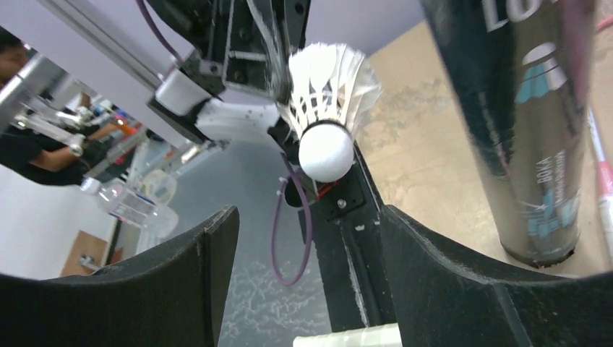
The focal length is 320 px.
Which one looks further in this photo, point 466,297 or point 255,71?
point 255,71

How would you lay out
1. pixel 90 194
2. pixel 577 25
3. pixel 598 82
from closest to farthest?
1. pixel 577 25
2. pixel 598 82
3. pixel 90 194

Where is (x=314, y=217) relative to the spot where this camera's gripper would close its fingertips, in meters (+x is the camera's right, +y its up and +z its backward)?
(0.006, -0.048, -0.362)

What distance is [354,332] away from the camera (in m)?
0.358

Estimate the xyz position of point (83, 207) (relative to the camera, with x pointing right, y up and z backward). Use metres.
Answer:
(-1.906, -0.237, -2.587)

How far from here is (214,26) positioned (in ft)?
0.770

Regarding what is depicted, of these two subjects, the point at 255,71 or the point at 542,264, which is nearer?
the point at 255,71

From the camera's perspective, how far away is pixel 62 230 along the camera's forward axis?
237.0cm

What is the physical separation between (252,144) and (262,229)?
0.789 feet

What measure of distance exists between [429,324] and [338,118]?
100 mm

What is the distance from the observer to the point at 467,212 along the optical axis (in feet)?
1.276

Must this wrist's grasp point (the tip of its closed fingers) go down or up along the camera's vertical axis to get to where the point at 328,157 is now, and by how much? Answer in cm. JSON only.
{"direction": "up", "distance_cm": 2.5}

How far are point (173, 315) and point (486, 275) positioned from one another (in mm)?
74

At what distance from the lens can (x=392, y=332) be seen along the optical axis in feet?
1.086

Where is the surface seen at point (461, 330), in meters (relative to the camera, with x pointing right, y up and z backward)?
(0.033, -0.034, -0.069)

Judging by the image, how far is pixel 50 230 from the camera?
2298 mm

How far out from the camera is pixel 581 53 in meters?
0.137

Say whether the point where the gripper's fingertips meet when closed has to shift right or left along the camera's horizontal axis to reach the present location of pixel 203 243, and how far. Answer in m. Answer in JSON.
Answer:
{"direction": "left", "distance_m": 0.033}

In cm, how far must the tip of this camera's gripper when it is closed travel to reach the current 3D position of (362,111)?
6.5

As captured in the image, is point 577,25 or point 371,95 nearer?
point 577,25

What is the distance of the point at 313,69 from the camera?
174 millimetres

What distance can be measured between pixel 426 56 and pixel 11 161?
1759mm

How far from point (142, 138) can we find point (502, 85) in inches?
55.39

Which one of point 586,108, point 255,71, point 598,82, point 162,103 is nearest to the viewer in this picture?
point 586,108

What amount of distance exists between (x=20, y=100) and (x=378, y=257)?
3.666ft

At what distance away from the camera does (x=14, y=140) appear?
1.326 meters

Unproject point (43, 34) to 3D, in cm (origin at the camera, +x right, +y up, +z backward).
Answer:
(-55.5, 29.7, -64.0)
